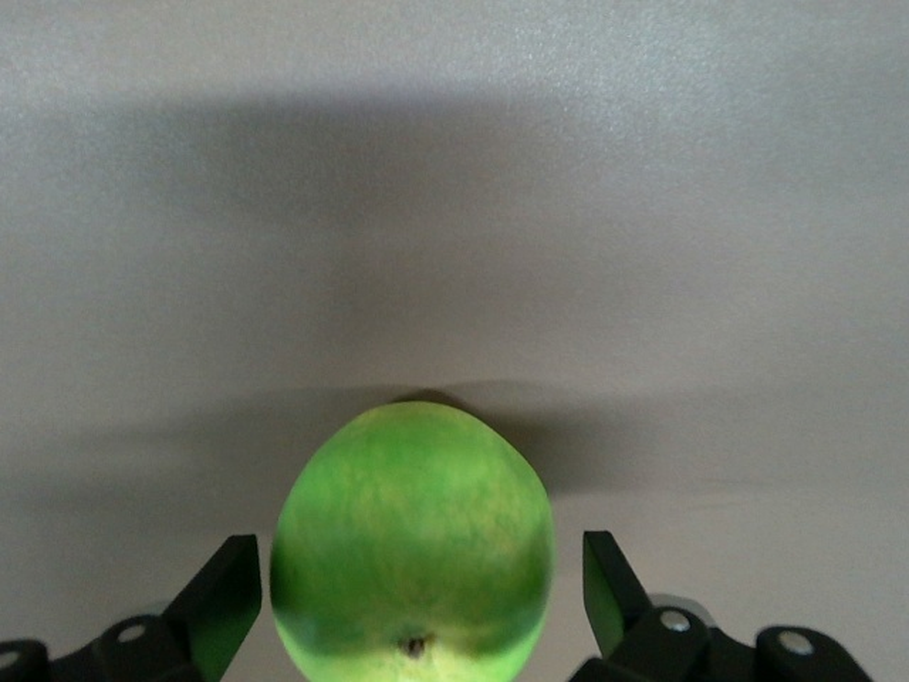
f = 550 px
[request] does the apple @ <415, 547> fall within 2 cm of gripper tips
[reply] nope
